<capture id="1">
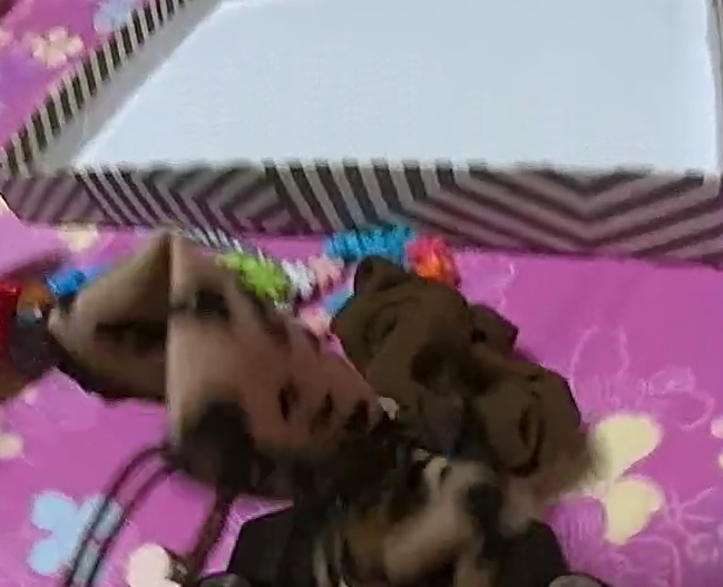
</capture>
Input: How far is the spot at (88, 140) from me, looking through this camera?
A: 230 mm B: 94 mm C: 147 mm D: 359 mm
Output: D
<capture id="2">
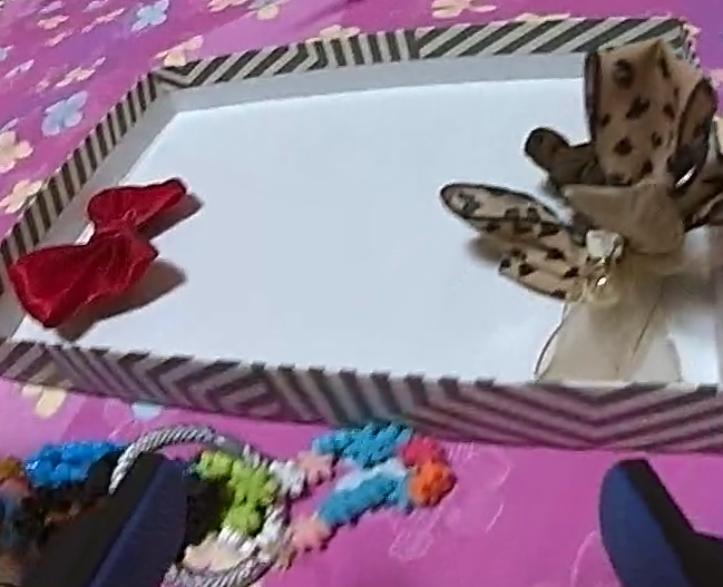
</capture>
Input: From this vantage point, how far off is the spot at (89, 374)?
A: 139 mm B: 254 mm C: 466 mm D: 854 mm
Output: B
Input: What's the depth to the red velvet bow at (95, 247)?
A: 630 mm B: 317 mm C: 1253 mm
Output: B
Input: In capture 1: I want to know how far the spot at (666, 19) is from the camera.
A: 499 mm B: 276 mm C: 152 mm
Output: B
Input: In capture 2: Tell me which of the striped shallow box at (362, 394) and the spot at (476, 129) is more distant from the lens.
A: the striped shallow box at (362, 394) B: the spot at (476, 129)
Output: B
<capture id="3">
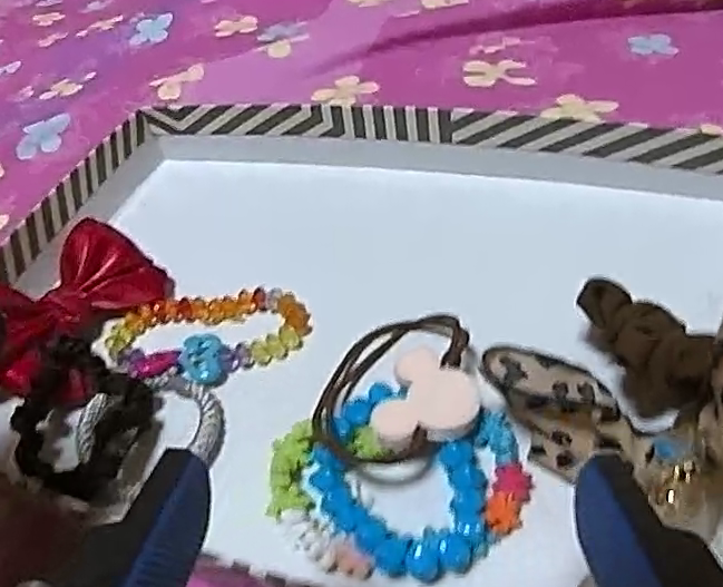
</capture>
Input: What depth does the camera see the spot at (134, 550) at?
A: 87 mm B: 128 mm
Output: A
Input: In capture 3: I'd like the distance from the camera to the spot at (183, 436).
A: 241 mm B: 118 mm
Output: A
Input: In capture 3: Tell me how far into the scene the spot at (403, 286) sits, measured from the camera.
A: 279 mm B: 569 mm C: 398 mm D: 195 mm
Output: A
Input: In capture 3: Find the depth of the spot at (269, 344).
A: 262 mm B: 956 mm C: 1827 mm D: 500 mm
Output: A
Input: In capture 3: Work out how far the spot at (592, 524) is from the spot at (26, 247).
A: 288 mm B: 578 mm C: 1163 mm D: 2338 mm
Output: A
